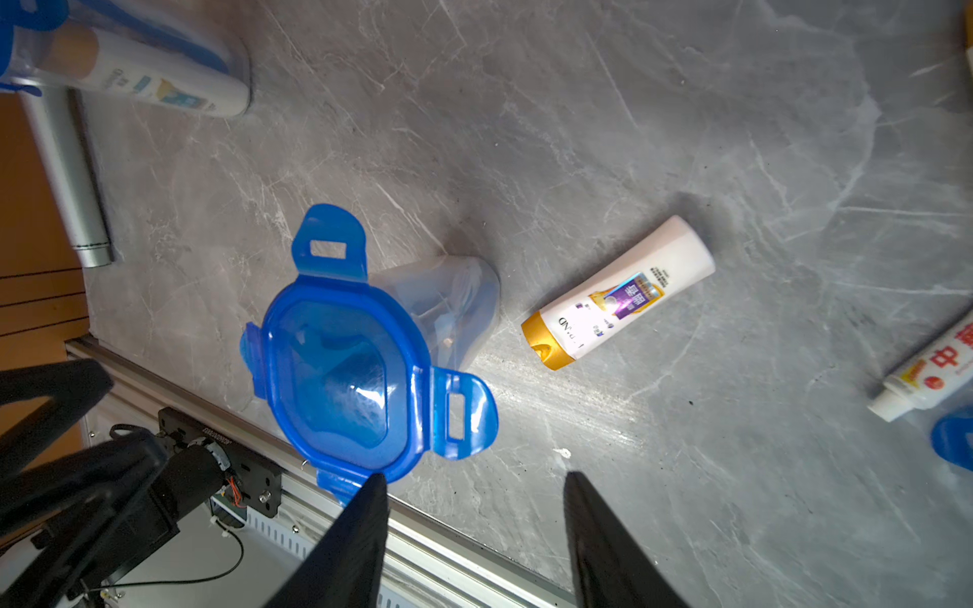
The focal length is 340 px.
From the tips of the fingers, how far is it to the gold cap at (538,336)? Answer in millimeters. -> 150
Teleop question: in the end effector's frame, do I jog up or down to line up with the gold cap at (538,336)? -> down
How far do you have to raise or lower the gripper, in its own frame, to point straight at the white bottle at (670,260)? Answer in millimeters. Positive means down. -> -17
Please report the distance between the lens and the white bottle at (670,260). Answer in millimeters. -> 196
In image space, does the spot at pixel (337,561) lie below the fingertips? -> yes
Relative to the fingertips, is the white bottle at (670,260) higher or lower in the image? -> higher
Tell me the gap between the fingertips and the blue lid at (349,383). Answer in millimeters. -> 67
